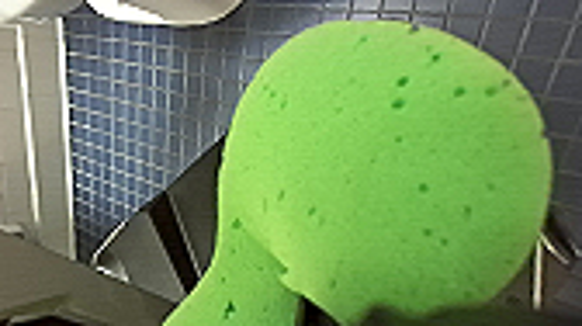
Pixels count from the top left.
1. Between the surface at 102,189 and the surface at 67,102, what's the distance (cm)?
The real-world distance between the surface at 102,189 and the surface at 67,102 is approximately 29.9 centimeters.
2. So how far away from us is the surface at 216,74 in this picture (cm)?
Measured from the camera, the surface at 216,74 is 68.4 centimeters away.
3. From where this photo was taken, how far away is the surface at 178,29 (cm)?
The depth of the surface at 178,29 is 71.1 centimeters.
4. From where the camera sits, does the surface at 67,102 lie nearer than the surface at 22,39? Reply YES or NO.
NO.
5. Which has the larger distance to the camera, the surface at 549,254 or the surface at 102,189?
Comparing how far the surface at 549,254 and the surface at 102,189 are from the camera, the farther is the surface at 102,189.
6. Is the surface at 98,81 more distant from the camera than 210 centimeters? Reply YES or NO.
NO.
